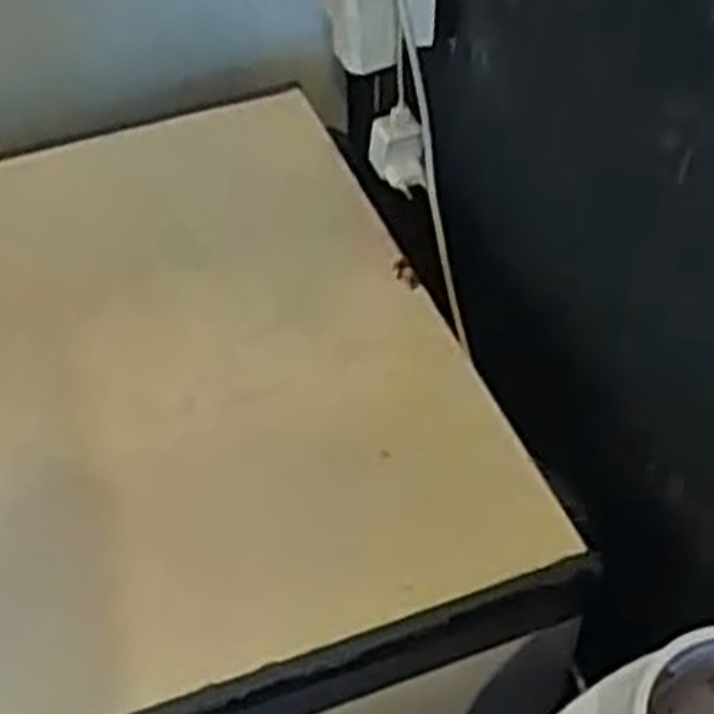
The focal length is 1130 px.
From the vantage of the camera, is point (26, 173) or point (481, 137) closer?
point (481, 137)

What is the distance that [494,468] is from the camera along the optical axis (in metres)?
0.763

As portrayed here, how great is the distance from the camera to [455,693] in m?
0.779

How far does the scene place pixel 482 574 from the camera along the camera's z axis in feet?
2.338

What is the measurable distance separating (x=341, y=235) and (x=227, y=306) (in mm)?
113

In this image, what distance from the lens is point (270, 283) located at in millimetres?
901

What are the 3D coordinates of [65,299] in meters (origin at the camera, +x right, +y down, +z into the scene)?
(-0.226, -0.045, 0.871)

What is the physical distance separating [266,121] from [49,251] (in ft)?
0.710

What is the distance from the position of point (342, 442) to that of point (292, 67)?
410mm

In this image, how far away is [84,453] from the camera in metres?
0.791

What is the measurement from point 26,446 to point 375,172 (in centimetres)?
37.1

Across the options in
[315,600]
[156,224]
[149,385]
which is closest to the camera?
[315,600]

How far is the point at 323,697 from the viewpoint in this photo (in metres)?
0.692

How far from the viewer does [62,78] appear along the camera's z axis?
0.992m

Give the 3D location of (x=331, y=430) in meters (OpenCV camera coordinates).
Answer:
(-0.019, 0.052, 0.800)

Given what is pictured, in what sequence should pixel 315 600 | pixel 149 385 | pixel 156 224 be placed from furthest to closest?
pixel 156 224 → pixel 149 385 → pixel 315 600

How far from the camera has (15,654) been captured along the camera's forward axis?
0.670 metres

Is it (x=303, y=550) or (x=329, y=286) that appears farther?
(x=329, y=286)

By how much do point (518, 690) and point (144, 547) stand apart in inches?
11.96

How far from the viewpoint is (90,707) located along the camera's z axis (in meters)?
0.651

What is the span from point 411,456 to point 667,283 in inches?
8.04

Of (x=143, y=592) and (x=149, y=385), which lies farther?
(x=149, y=385)

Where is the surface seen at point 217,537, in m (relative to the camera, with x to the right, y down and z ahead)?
(-0.092, 0.118, 0.742)
